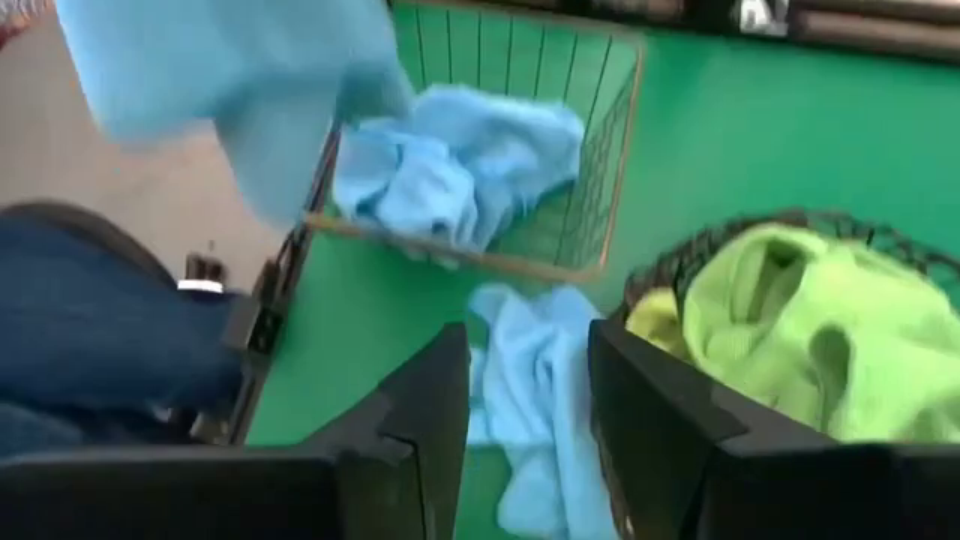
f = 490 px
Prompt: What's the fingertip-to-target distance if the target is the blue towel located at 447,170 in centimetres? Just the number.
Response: 29.2

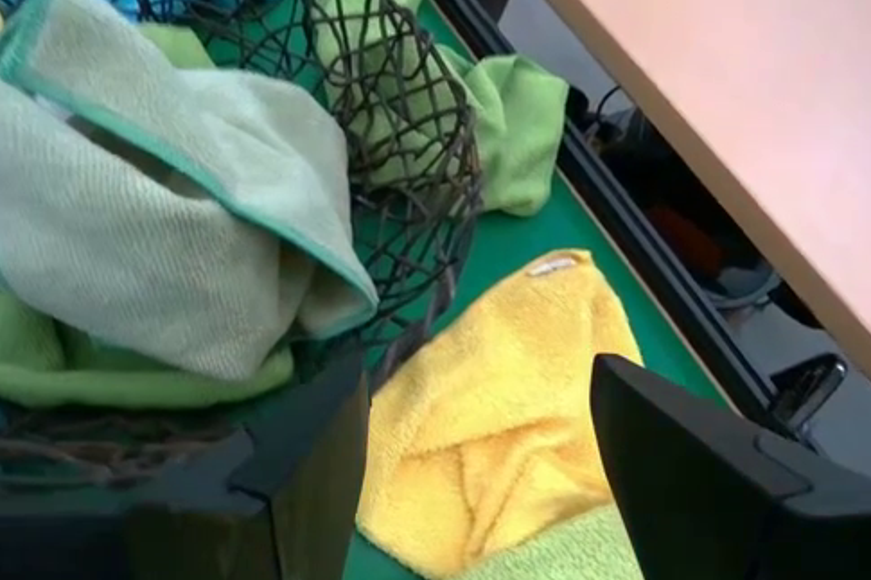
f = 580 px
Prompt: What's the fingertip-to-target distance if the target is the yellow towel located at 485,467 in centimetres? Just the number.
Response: 21.4

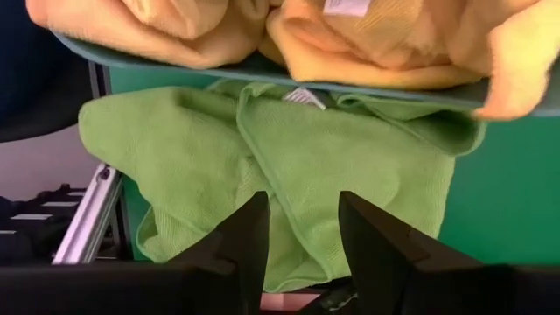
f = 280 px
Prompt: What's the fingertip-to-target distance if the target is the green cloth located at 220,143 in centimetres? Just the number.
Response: 12.8

